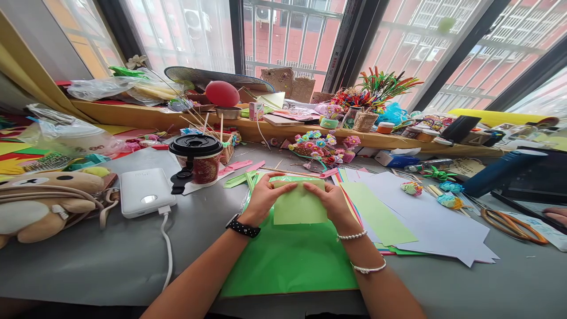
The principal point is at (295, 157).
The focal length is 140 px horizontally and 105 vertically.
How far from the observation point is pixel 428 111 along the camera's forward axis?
3.526ft

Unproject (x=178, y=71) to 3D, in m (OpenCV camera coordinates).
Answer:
(-0.604, -0.591, 0.724)

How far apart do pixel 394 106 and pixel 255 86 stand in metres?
0.797

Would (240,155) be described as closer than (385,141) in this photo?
Yes

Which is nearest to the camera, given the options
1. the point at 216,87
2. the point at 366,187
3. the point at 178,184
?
the point at 178,184

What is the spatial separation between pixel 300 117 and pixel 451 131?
0.712m

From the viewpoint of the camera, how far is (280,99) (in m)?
0.866

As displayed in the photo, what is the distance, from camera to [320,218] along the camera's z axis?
265 millimetres

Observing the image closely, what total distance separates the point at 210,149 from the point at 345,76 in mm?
1100

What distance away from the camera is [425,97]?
1.029 metres

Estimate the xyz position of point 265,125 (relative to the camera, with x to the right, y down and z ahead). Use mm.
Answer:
(-122, -174, 571)

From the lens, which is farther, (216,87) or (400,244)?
(216,87)

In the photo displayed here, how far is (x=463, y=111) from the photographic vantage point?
1.113 meters

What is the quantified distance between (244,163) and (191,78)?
2.688ft

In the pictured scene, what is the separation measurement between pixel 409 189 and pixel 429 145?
0.357 m

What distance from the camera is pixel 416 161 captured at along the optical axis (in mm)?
633

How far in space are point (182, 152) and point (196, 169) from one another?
0.059m

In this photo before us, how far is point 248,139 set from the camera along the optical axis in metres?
0.645

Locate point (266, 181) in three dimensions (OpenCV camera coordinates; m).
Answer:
(-0.060, 0.065, 0.284)

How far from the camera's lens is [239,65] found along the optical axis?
0.927 metres

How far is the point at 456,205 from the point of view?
0.405 meters

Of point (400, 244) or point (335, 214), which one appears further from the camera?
point (400, 244)

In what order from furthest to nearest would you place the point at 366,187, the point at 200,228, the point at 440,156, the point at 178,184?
the point at 440,156
the point at 366,187
the point at 200,228
the point at 178,184
